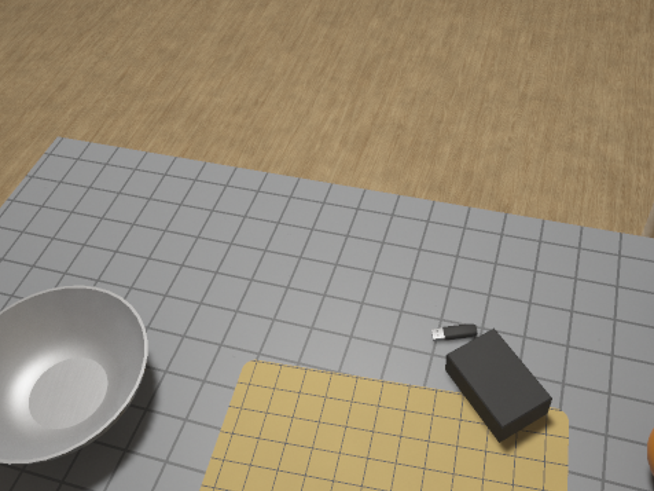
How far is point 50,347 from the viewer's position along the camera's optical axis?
75.1 cm

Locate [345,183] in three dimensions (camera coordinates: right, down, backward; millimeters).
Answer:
(52, -173, -1974)

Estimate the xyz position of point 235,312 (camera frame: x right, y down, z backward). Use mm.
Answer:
(-98, 72, -768)

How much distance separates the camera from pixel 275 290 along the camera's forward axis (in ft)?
2.564

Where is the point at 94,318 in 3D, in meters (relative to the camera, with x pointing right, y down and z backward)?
(-0.242, 0.076, -0.750)

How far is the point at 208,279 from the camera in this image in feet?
2.625

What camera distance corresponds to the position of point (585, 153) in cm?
196.1

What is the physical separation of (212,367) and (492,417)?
0.928 ft

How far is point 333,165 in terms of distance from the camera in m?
2.023

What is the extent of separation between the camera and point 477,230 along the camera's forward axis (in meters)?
0.808

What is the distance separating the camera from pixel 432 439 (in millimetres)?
658

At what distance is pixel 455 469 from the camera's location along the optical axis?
638 mm

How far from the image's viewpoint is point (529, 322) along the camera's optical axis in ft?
2.380
